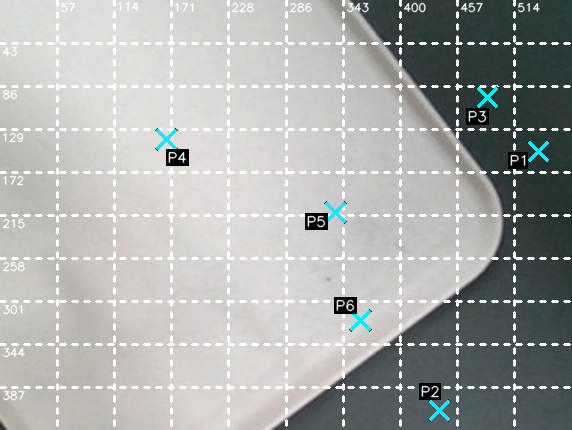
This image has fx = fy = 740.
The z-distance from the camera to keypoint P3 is 383 millimeters.
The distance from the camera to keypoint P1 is 382 millimeters.
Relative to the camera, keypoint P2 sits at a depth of 375 millimeters.
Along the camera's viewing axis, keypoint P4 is 381 millimeters out.
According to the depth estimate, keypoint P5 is 380 millimeters from the camera.
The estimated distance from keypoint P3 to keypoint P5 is 94 millimeters.
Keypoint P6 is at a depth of 377 millimeters.
